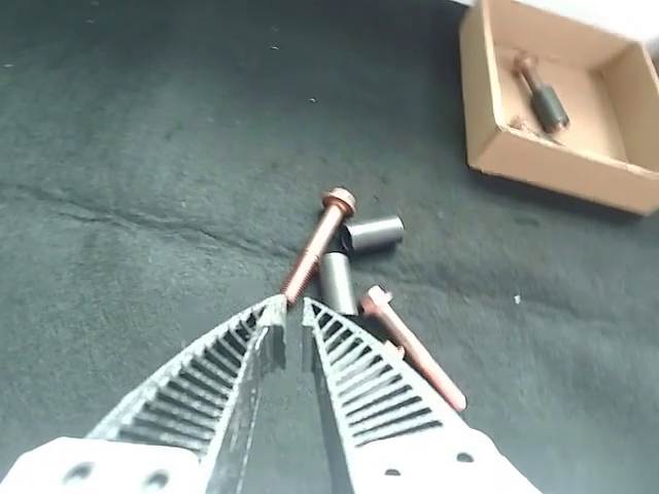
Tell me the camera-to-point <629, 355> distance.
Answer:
27.4 centimetres
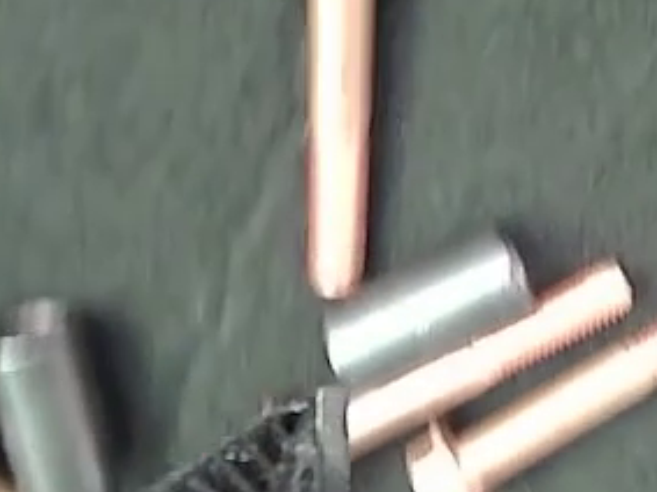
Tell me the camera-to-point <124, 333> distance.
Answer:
18.0 centimetres
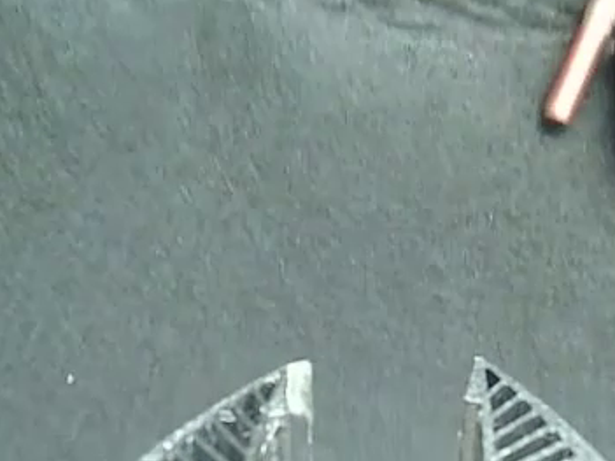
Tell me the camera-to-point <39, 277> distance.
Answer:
25.9 centimetres
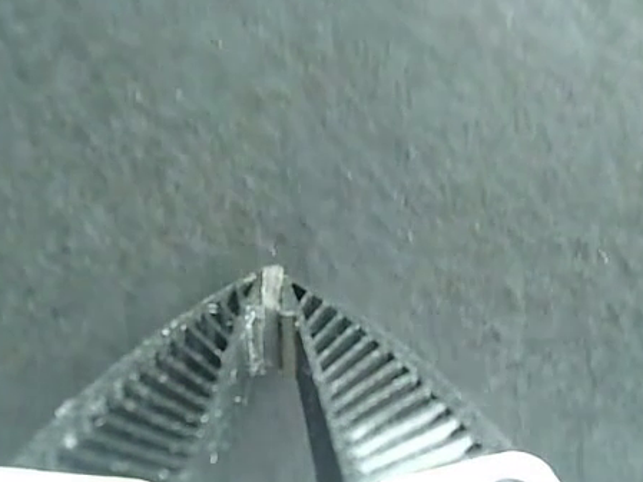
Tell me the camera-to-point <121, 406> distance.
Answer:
8.9 centimetres
